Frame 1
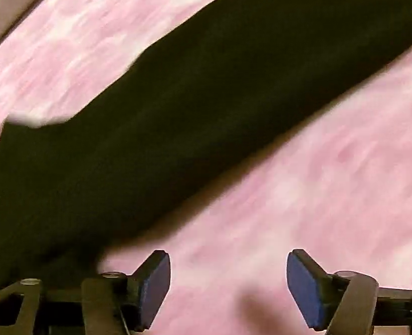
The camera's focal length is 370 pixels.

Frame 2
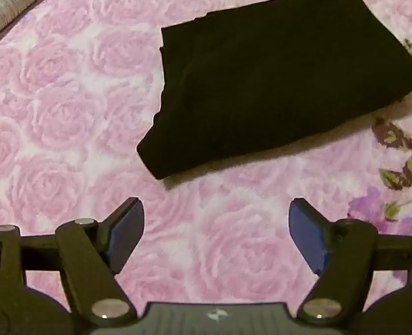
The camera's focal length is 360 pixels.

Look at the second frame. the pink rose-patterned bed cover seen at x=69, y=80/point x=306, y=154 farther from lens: the pink rose-patterned bed cover seen at x=69, y=80
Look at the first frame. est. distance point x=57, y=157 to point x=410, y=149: 277mm
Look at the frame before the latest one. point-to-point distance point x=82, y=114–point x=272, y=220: 203mm
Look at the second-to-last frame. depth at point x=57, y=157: 308mm
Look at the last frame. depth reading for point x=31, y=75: 601mm
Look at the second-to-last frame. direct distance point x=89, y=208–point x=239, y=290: 125mm
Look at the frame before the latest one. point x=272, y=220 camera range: 209mm
